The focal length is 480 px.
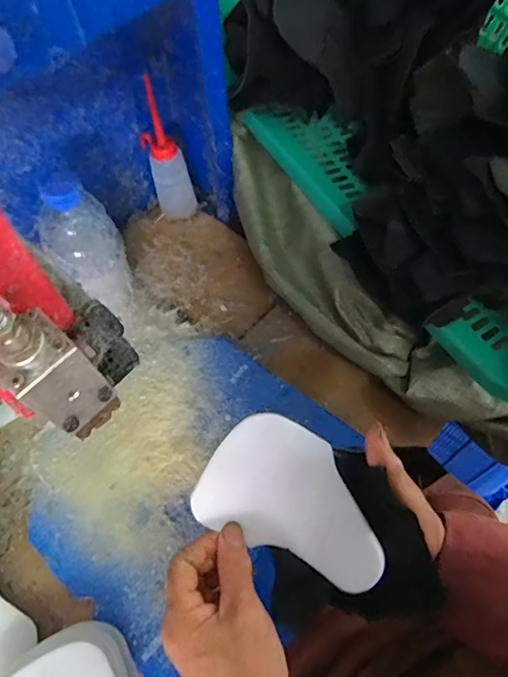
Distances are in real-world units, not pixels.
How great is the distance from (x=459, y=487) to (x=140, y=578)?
0.386 metres

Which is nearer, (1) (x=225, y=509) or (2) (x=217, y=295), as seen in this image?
(1) (x=225, y=509)

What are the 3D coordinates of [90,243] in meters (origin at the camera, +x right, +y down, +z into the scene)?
(-0.177, -0.103, 0.516)

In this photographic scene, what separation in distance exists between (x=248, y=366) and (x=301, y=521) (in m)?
0.236

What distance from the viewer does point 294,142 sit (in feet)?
1.874

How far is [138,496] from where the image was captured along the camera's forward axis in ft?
1.609

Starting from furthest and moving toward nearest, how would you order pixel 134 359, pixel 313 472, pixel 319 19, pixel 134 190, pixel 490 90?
pixel 134 190 → pixel 319 19 → pixel 490 90 → pixel 313 472 → pixel 134 359

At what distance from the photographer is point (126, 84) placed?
55.2 centimetres

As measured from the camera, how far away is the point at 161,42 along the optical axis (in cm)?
53.8

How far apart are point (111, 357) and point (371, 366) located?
1.018 feet

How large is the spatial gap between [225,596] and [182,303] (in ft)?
1.235

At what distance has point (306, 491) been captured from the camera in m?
0.345

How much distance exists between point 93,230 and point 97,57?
182 millimetres

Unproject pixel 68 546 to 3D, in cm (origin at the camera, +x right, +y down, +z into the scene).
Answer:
(-18.4, 20.5, 46.9)

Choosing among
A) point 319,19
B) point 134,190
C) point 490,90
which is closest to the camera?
point 490,90

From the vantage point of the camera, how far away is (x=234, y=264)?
25.07 inches

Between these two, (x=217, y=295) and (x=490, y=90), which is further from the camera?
(x=217, y=295)

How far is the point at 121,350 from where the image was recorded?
29.0cm

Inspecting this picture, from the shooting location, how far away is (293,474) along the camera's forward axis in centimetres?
34.5

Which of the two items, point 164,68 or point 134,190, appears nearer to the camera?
point 164,68

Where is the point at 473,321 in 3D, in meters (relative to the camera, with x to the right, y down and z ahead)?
(0.220, -0.017, 0.477)

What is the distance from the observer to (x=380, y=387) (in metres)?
0.539

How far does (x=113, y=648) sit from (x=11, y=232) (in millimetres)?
347
